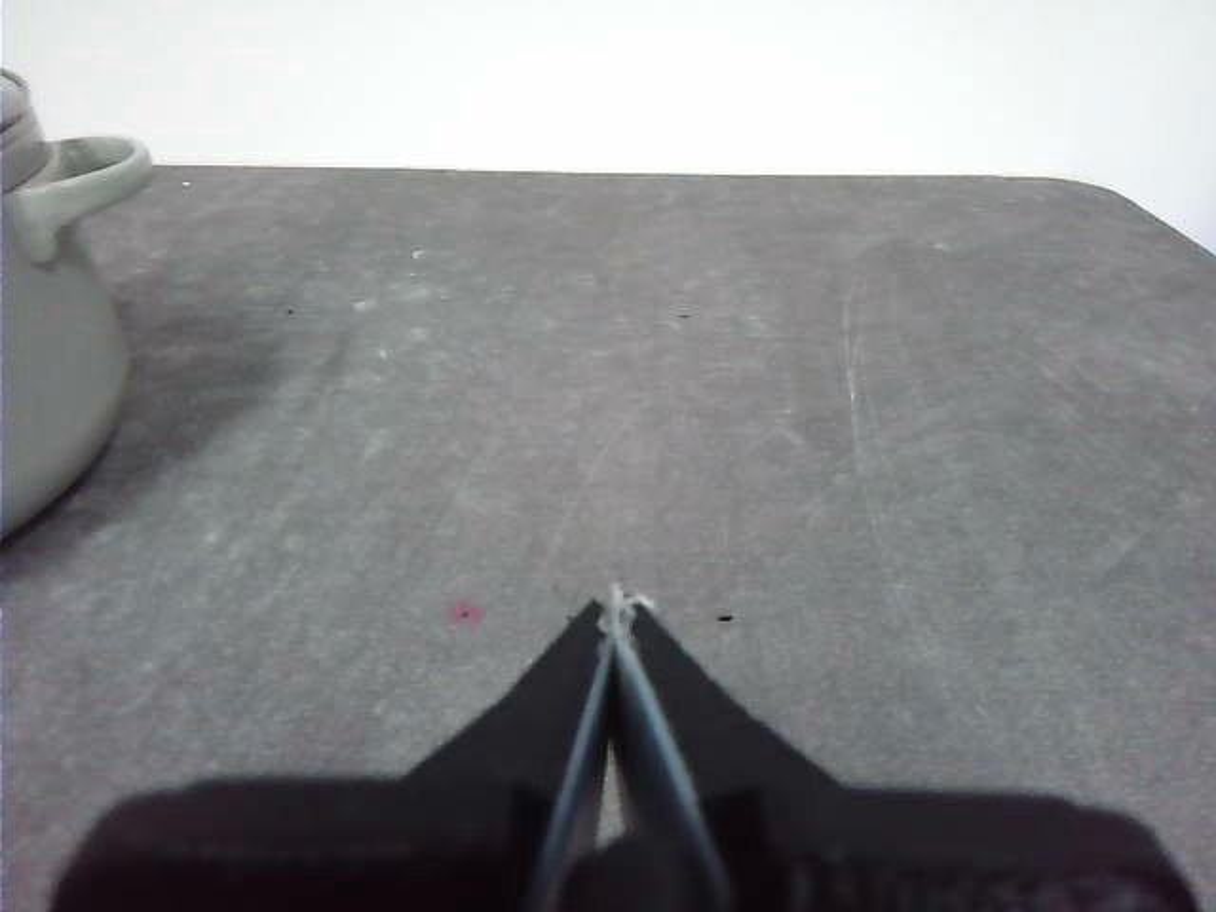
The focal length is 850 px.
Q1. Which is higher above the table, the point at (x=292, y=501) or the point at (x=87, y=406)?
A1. the point at (x=87, y=406)

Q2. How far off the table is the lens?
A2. 0.209 meters

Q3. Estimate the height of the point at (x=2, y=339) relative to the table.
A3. 0.079 meters

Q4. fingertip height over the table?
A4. 0.113 meters

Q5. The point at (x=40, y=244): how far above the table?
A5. 0.102 meters

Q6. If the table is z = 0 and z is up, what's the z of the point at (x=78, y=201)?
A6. 0.114 meters

